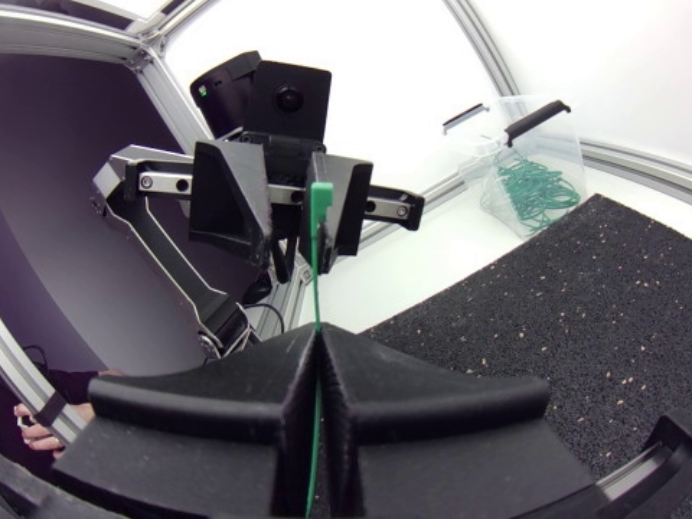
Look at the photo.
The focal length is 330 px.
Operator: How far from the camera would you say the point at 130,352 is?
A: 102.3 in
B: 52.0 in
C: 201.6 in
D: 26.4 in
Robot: B
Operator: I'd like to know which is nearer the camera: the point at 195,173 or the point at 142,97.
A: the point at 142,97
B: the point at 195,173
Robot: B
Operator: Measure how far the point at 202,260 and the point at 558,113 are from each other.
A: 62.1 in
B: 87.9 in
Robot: B
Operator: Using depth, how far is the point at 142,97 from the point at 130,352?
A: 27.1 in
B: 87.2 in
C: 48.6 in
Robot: B
